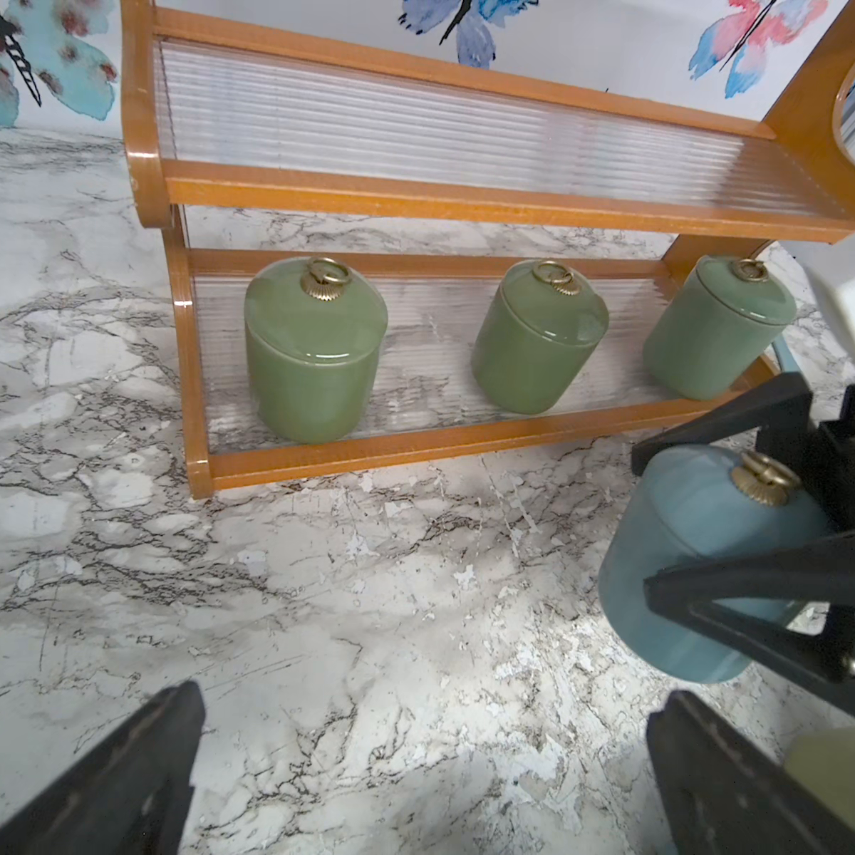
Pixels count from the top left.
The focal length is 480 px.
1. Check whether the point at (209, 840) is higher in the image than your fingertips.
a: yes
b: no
b: no
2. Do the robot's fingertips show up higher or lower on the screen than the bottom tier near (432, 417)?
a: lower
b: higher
a: lower
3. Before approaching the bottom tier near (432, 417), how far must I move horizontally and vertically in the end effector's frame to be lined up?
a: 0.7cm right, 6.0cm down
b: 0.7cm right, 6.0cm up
a: 0.7cm right, 6.0cm down
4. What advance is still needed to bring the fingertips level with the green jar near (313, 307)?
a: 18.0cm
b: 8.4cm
a: 18.0cm
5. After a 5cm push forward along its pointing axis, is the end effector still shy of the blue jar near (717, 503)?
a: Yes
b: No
a: Yes
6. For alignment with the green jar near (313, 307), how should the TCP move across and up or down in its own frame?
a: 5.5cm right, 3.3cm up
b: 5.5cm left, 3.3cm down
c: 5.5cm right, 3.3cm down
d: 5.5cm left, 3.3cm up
d: 5.5cm left, 3.3cm up
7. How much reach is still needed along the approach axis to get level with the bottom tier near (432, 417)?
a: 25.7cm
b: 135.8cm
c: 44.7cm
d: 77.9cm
a: 25.7cm
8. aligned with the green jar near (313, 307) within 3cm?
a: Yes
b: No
b: No
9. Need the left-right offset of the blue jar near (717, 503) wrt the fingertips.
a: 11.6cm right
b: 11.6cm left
a: 11.6cm right
